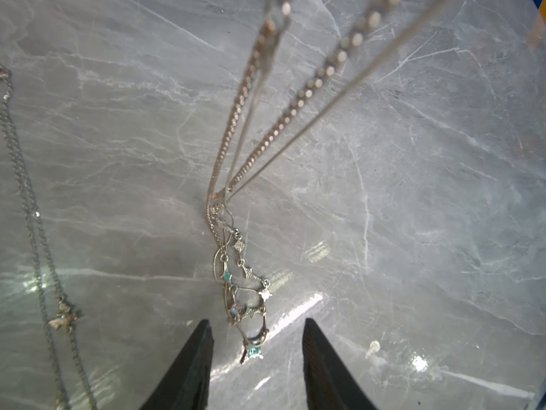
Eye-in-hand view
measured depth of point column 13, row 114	11.1 cm
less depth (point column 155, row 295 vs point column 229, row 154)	point column 155, row 295
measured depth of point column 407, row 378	17.3 cm
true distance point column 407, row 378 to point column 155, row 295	18.1 cm
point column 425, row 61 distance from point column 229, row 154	22.7 cm
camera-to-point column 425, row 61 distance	23.9 cm
